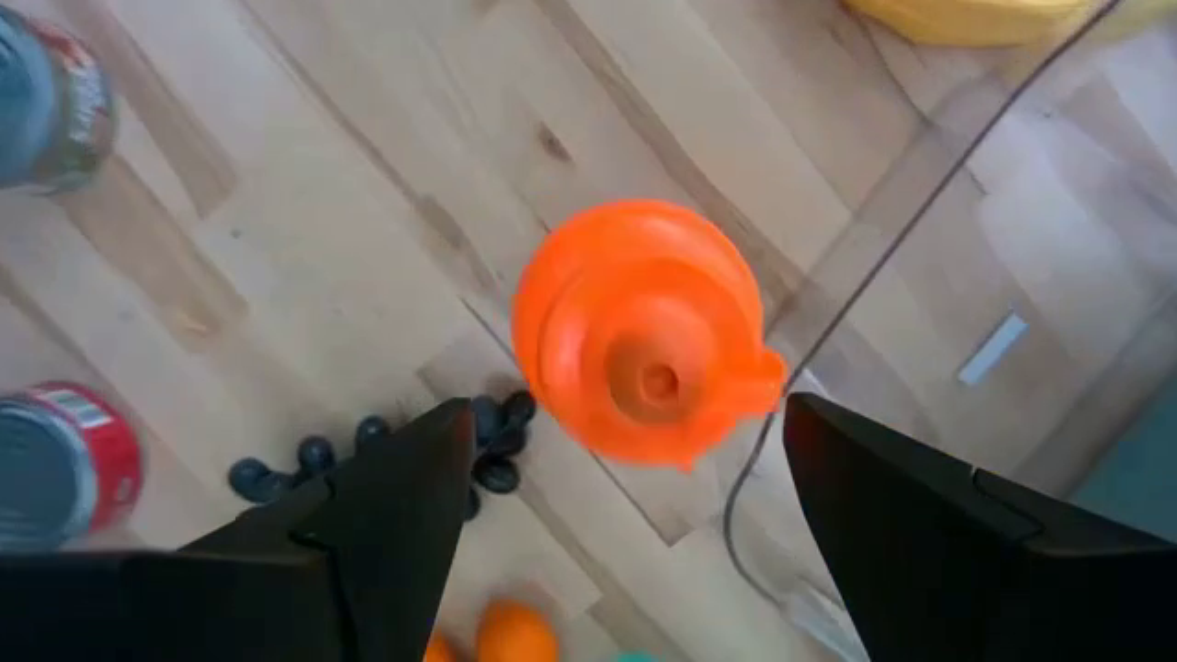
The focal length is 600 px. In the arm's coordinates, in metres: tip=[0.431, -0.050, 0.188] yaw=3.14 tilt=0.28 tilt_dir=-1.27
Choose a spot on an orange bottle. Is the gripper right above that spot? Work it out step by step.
Orange bottle: pixel (635, 331)
Going straight down, the gripper lands at: (644, 419)
Offset right in the picture ~ -0.002 m
Offset up in the picture ~ 0.017 m
Picture right, in the arm's axes = (cos(yaw), sin(yaw)) = (cos(3.14), sin(3.14)) = (-1.000, 0.002)
Picture up, in the arm's axes = (-sin(yaw), cos(yaw)) = (-0.002, -1.000)
Move = offset right * picture right + offset up * picture up = -0.002 * (-1.000, 0.002) + 0.017 * (-0.002, -1.000) = (0.002, -0.017) m
Goal = tip + move = (0.431, -0.050) + (0.002, -0.017) = (0.433, -0.067) m
Length of the move = sqrt(0.002**2 + (-0.017)**2) = 0.017 m
Lined up (within 0.02 m)? 0.017 < 0.02, so yes
